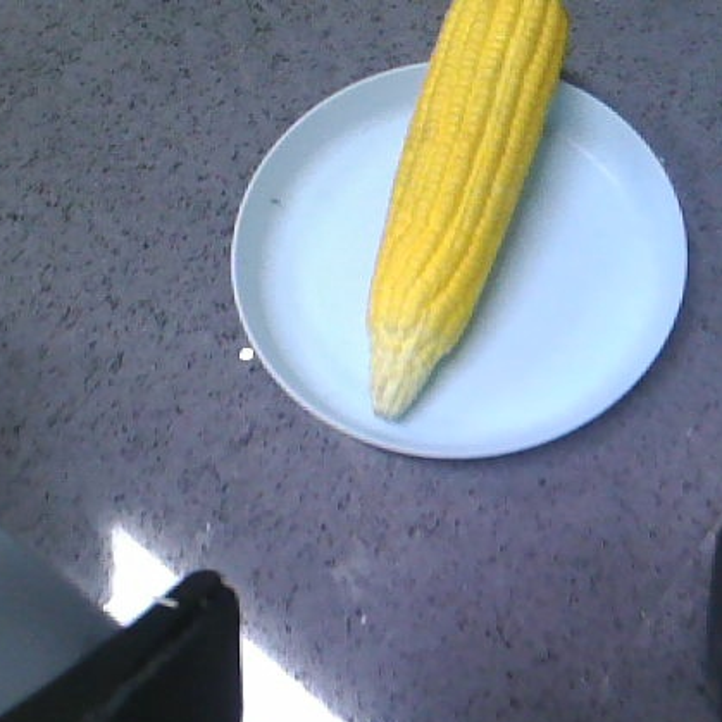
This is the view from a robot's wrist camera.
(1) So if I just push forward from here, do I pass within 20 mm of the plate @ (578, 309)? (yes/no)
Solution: no
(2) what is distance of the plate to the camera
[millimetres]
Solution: 354 mm
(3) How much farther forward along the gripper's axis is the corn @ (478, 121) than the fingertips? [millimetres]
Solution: 239 mm
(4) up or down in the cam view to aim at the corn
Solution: up
